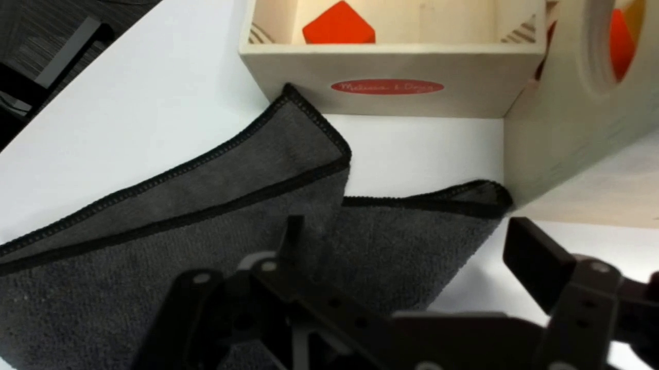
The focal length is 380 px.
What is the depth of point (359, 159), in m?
0.216
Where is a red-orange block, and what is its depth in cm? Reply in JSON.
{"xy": [340, 25], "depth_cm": 20.1}
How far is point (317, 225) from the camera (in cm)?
19.4
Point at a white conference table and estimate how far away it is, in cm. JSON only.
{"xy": [155, 118], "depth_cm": 24.1}
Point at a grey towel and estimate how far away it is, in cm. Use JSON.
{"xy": [213, 241], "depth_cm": 19.8}
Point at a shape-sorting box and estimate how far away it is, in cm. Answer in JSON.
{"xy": [561, 149], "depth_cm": 13.5}
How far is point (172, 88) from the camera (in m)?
0.246
